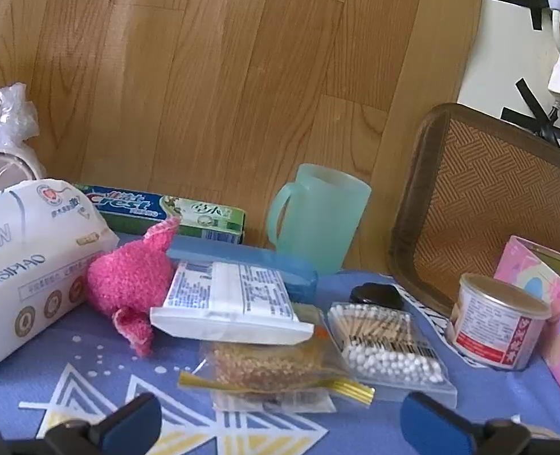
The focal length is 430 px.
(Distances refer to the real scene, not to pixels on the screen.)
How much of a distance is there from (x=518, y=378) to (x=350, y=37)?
0.41 meters

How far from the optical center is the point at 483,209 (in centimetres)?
52.0

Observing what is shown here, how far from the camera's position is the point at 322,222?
1.397 feet

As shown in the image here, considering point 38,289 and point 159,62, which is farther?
point 159,62

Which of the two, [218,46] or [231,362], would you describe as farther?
[218,46]

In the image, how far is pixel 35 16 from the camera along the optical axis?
16.34 inches

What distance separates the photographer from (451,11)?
0.47 m

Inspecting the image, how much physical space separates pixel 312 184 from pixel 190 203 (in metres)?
0.14

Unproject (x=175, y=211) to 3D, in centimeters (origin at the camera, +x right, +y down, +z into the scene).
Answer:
(-11.1, -1.9, 44.6)

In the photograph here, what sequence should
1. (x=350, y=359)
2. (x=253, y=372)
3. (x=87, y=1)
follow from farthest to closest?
(x=87, y=1) > (x=350, y=359) > (x=253, y=372)

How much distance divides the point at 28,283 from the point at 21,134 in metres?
0.22

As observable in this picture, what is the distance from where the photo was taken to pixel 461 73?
1.634 ft

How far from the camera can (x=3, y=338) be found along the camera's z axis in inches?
6.97

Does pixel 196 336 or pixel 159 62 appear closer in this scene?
pixel 196 336

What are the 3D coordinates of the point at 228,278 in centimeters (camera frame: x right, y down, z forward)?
(-3.1, 3.0, 25.2)

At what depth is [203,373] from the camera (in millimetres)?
188

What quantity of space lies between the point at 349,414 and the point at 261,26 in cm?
42.5

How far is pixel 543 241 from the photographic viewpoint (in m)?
0.55

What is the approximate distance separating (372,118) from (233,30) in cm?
19.8

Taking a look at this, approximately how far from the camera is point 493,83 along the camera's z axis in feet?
1.68

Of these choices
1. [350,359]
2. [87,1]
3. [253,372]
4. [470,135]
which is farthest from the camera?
[470,135]

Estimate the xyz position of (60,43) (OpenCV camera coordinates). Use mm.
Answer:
(-264, -236, 434)

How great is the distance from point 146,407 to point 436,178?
47.3 centimetres
